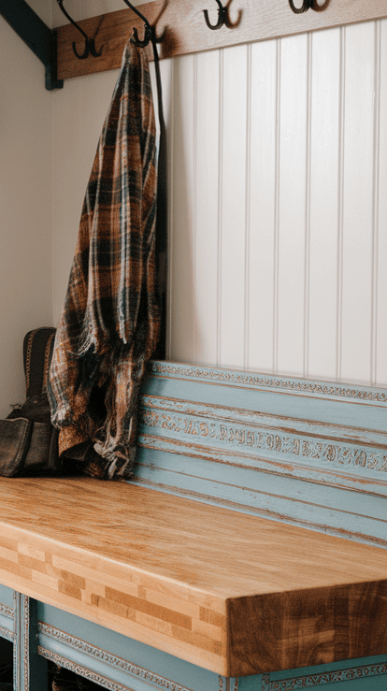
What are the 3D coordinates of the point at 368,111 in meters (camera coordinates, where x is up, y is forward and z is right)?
(0.48, 2.62, 0.36)

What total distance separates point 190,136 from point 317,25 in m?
0.56

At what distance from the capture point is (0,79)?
370cm

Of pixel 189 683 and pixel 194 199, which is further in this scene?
pixel 194 199

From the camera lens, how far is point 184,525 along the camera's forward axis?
107 inches

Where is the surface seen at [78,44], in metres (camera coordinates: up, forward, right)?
(0.87, 3.63, -0.33)

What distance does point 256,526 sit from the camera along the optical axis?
2.70 m

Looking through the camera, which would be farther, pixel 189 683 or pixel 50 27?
pixel 50 27

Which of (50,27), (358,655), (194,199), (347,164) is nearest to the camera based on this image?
(358,655)

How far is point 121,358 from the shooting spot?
3.28 metres

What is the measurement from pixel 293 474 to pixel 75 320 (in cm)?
88

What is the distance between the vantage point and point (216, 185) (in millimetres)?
3092

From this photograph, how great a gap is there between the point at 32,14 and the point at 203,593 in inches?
87.4

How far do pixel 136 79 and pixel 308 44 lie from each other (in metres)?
0.62

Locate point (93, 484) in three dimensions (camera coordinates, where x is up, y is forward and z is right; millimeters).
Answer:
(-370, 3288, -267)

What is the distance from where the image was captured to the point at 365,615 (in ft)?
7.20

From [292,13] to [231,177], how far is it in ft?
1.38

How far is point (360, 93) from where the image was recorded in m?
2.64

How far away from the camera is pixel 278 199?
288 centimetres

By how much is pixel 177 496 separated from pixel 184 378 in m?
0.29

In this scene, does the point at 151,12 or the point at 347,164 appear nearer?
the point at 347,164

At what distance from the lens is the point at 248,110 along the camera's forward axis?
9.74 ft

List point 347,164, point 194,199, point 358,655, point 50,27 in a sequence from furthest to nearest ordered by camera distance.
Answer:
1. point 50,27
2. point 194,199
3. point 347,164
4. point 358,655
